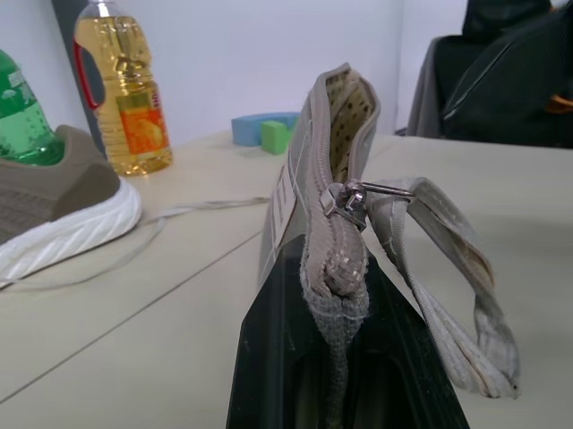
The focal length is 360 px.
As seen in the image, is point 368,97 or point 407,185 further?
point 368,97

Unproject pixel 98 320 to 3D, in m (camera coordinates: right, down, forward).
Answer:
(-0.128, 0.071, 0.239)

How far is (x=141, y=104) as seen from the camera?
499 mm

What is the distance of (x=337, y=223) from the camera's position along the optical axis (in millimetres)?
70

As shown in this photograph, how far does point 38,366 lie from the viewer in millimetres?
205

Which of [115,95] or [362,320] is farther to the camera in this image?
[115,95]

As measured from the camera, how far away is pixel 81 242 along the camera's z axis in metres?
0.318

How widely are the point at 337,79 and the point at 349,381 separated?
0.108m

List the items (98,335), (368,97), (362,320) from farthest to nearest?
1. (98,335)
2. (368,97)
3. (362,320)

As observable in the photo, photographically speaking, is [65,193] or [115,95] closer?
[65,193]

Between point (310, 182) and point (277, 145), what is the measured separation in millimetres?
504

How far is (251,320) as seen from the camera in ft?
0.209

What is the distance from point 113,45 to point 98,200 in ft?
0.849

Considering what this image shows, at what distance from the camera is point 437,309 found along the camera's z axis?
75mm

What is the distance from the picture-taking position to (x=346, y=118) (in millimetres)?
127

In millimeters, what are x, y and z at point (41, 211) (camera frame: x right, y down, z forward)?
(-206, -5, 295)

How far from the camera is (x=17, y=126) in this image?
284 millimetres

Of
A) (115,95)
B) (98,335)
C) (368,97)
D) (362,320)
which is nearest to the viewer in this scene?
(362,320)

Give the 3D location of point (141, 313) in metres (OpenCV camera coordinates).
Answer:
(-0.100, 0.066, 0.242)

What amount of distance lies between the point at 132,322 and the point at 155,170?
34.8 centimetres

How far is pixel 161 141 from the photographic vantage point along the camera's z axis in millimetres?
535
